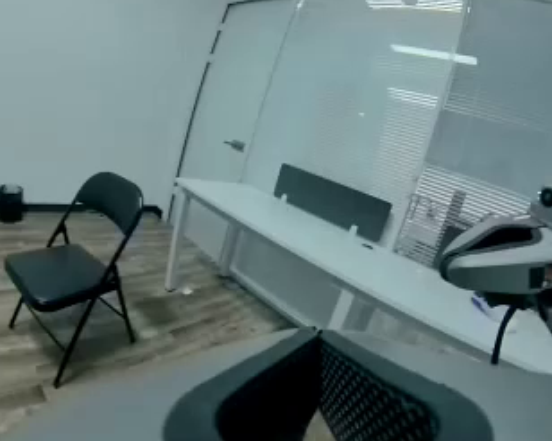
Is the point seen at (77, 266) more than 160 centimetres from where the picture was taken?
No
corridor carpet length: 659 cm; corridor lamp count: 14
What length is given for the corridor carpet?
The corridor carpet's length is given as 659 cm.
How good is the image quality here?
The picture is rather soft and low in detail, with a cool, slightly greenish tint.
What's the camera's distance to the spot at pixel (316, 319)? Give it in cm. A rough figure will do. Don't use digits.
One hundred seventy-one centimetres
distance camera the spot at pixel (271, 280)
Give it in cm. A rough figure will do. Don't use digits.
One hundred ninety-three centimetres
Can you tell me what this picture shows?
It shows a tilted view of an office-like room with a black folding chair on a wood-look floor, a long white table with a dark divider panel, glass partitions behind it, and parts of robotic equipment in the foreground and at the right.
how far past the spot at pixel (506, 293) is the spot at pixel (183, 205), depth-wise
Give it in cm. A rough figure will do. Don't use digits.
One hundred forty-three centimetres
